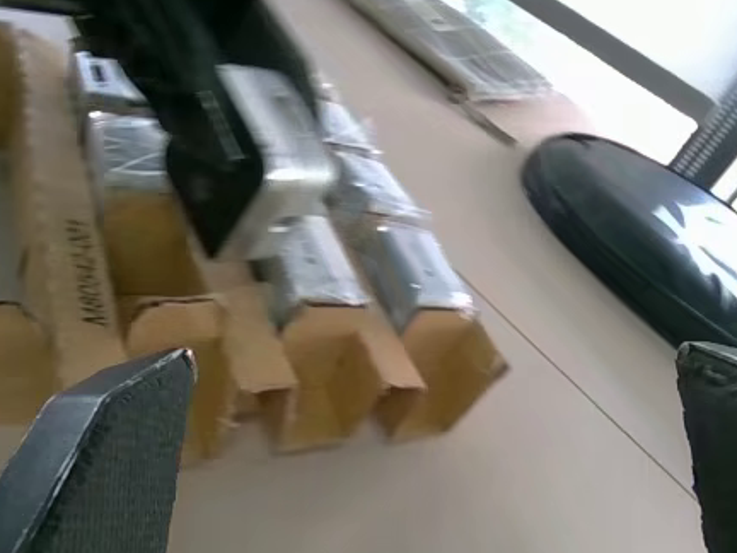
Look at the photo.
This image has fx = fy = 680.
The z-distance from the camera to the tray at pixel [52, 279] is 17.8 centimetres.
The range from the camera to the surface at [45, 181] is 20.7 centimetres.
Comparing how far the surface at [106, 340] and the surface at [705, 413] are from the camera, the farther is the surface at [106, 340].
